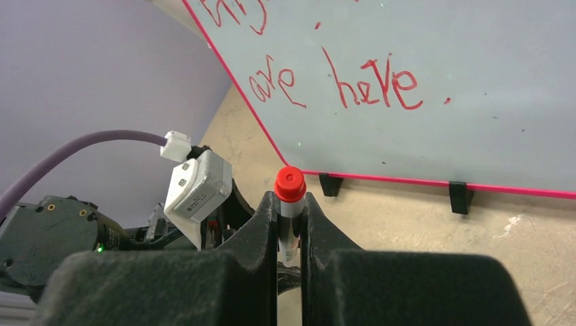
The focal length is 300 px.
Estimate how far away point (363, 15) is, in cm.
20.5
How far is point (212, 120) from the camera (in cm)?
75.0
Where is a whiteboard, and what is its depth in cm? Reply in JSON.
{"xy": [414, 92], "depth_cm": 22.0}
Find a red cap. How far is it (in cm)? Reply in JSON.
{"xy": [289, 185], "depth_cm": 10.2}
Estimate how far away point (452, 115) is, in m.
0.213
